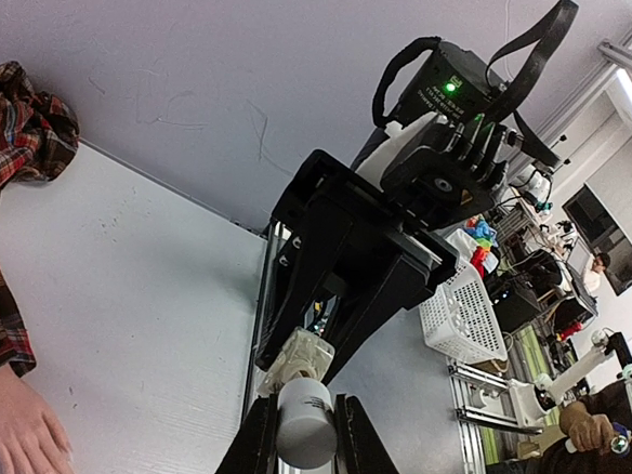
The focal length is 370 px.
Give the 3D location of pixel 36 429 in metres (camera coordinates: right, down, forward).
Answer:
(-0.296, 0.209, 0.278)

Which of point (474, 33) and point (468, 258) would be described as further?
point (468, 258)

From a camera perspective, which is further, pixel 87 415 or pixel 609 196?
pixel 609 196

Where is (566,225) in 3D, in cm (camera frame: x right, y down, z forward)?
(188.9, -6.9, 234.2)

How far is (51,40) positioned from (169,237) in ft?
1.459

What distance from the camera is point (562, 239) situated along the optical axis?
228.7 cm

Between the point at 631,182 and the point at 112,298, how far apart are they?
19.279 feet

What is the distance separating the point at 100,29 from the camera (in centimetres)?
49.0

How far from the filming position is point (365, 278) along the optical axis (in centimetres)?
20.3

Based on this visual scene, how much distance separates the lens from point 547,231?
7.584 feet

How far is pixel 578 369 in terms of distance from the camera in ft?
2.565

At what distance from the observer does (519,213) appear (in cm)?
267.2

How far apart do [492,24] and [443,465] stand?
81.9 cm

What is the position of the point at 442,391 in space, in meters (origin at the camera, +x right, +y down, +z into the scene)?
(0.290, 0.356, 0.767)

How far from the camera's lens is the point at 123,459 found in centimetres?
34.7

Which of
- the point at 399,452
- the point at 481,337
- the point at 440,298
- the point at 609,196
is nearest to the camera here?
the point at 399,452

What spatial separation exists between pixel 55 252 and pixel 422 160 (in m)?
0.537

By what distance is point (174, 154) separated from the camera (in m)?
0.663

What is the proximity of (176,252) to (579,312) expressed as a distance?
453.6 cm

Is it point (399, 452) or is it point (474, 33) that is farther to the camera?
point (399, 452)

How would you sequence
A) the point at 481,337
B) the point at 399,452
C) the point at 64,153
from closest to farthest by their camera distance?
the point at 64,153
the point at 399,452
the point at 481,337

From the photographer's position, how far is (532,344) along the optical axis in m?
3.290

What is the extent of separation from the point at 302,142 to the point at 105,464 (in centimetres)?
58.9
